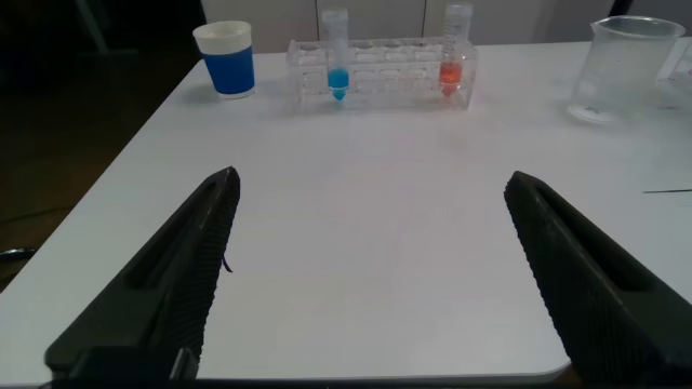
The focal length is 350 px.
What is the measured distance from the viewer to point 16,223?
1.464m

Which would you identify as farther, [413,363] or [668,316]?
[413,363]

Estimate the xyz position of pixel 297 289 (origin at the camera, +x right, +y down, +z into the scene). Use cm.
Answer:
(-3.2, 7.2, 26.5)

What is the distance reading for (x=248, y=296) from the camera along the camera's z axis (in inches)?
10.32

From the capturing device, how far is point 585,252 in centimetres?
7.7

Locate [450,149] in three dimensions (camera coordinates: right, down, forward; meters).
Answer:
(0.125, -0.050, 0.396)

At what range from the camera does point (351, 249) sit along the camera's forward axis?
293 mm

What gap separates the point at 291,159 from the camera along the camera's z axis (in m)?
0.393

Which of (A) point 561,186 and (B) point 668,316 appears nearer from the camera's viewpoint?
(B) point 668,316

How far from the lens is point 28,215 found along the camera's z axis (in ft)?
4.909

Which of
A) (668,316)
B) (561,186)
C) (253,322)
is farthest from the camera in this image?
(561,186)

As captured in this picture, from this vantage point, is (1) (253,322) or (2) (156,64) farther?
(2) (156,64)

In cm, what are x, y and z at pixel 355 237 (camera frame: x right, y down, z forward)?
(1.3, 3.8, 30.2)

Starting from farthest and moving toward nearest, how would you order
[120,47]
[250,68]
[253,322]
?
1. [120,47]
2. [250,68]
3. [253,322]

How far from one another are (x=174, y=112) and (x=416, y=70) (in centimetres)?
33.6

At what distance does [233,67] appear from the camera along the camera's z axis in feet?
1.576

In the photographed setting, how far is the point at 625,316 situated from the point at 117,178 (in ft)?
1.423

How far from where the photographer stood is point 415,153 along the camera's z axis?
393 mm

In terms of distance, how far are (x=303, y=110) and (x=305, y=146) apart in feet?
0.280

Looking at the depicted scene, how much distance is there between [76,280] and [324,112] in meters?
0.325

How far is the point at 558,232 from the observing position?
84 millimetres

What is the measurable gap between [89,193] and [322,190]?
244 mm

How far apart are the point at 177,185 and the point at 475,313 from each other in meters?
0.307
